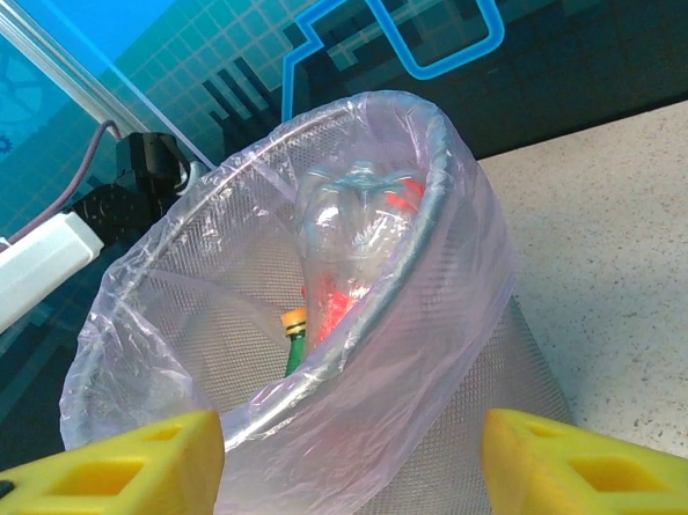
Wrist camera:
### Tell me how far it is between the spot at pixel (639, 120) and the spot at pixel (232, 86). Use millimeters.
~573 millimeters

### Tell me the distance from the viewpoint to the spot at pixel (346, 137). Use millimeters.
Roughly 321 millimeters.

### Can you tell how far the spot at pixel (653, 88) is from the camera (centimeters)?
Roughly 51.4 centimeters from the viewpoint.

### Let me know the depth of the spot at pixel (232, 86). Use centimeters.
It's roughly 72.8 centimeters from the lens.

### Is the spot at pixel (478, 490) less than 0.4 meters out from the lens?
Yes.

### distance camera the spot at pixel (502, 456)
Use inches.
Approximately 3.2 inches.

